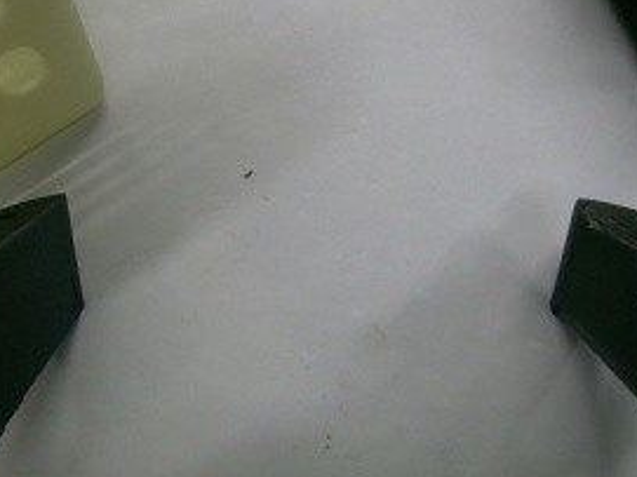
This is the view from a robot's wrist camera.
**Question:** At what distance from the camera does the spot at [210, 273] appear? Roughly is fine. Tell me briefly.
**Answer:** Around 10 cm.

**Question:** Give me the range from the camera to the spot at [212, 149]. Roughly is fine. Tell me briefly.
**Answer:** 11 cm or so.

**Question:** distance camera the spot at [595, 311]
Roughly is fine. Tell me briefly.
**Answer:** Depth: 8 cm.

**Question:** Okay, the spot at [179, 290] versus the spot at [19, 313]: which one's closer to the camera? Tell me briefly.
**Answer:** The spot at [19, 313] is closer to the camera.

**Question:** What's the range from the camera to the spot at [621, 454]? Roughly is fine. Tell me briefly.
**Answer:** Looks like 9 cm.

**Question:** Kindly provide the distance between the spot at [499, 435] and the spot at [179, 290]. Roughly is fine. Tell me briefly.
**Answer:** Best guess: 6 cm.

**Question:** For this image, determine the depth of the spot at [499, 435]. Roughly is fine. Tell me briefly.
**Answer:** 9 cm.

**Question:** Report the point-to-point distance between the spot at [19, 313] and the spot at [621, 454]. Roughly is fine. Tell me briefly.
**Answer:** Straight line: 10 cm.

